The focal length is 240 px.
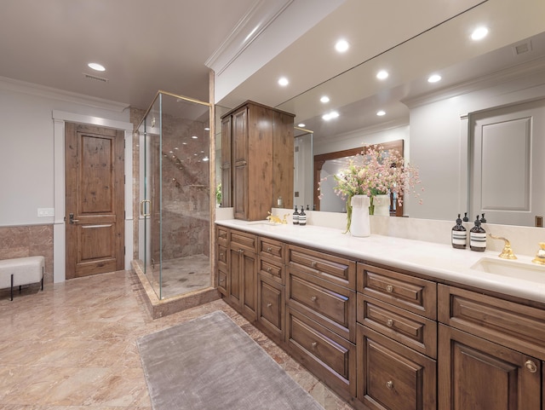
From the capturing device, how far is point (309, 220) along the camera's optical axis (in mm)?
2561

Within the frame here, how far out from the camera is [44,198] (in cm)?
342

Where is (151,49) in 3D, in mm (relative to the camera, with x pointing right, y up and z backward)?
(-1271, 1624, -2482)

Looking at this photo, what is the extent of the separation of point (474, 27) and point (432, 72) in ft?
0.94

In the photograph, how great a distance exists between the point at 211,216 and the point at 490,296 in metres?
2.63

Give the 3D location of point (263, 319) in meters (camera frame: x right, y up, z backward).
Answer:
(-0.08, -0.99, -2.06)

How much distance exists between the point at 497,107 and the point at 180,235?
349 centimetres

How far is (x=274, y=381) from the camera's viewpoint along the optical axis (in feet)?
5.28

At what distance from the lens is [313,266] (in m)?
1.58

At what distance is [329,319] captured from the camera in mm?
1467

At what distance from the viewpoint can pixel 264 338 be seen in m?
2.11

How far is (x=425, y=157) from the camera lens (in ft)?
5.42

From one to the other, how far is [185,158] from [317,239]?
2.49 meters

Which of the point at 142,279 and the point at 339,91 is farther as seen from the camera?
the point at 142,279

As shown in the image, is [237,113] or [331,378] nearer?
[331,378]

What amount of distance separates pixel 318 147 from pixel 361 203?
2.78 ft

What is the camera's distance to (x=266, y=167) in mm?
2934

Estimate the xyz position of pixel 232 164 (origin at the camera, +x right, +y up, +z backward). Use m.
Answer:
(-0.52, 0.53, -3.05)

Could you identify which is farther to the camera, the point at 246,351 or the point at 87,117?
the point at 87,117

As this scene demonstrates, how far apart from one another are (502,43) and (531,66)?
8.6 inches

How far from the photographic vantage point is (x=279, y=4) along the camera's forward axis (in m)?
1.80

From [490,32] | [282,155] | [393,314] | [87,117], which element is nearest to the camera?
[393,314]

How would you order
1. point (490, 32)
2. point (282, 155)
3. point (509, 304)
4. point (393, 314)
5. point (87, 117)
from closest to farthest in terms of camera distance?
1. point (509, 304)
2. point (393, 314)
3. point (490, 32)
4. point (282, 155)
5. point (87, 117)
